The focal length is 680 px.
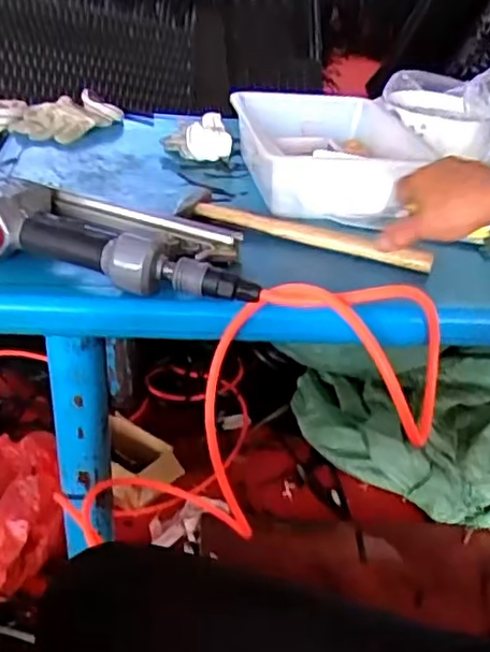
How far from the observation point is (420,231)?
22.69 inches

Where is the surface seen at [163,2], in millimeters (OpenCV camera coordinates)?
(-209, -832, 1733)

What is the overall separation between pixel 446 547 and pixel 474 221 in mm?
650

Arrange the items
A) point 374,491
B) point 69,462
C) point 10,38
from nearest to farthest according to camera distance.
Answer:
point 69,462
point 374,491
point 10,38

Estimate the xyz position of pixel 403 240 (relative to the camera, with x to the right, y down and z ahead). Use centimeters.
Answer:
(13.6, -7.4, 59.0)

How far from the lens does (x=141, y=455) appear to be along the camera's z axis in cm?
109.6

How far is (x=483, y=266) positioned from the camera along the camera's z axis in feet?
2.421

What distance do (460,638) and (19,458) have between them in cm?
77.2

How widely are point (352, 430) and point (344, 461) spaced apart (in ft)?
0.176

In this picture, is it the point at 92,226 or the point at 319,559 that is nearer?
the point at 92,226

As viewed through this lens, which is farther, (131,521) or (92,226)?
(131,521)

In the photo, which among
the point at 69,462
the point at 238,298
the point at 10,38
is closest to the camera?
the point at 238,298

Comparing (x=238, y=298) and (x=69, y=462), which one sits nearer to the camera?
(x=238, y=298)

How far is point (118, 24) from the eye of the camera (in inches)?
65.44

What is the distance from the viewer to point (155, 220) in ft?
2.169

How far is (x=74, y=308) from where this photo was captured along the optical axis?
577 millimetres

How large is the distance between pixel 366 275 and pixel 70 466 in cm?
38.7

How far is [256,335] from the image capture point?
2.006 feet

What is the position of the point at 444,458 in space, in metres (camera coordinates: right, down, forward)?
(0.311, 0.207, 1.080)

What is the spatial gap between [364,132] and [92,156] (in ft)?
1.383

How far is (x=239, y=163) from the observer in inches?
36.70

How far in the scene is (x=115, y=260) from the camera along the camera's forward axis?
0.576 m

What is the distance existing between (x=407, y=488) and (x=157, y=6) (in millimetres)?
1323
